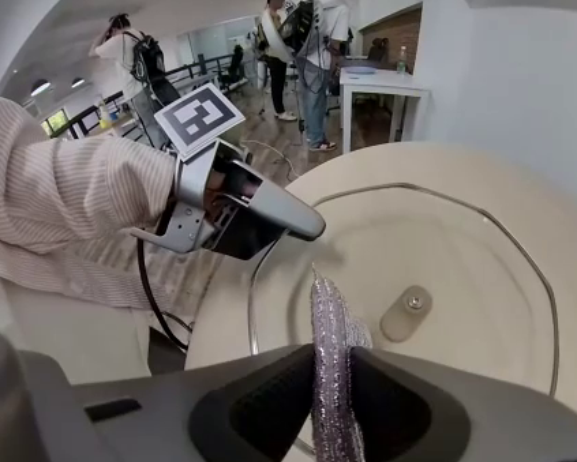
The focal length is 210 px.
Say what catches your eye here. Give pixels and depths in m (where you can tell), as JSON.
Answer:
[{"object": "silvery mesh scrubbing cloth", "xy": [336, 378]}, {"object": "knob", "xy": [408, 314], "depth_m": 0.187}]

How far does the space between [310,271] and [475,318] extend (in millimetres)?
214

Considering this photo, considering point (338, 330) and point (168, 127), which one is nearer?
point (338, 330)

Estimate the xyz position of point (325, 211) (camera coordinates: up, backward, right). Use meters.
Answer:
(0.031, -0.324, 0.058)

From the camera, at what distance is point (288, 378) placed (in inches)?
2.93

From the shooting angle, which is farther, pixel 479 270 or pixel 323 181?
pixel 323 181

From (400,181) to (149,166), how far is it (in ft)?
1.246

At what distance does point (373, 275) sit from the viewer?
0.236m

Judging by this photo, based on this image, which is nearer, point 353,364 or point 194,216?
point 353,364

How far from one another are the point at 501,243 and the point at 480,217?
0.061m

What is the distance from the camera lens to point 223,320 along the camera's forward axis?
239 mm

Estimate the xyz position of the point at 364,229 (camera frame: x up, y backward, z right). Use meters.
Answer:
(0.002, -0.286, 0.111)

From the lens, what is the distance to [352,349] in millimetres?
93

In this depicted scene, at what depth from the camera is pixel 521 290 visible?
161 millimetres

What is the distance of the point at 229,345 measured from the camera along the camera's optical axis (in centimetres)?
21.7

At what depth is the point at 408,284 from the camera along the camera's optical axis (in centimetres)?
21.7

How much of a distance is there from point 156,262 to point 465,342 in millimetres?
1732

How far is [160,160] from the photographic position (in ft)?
0.569
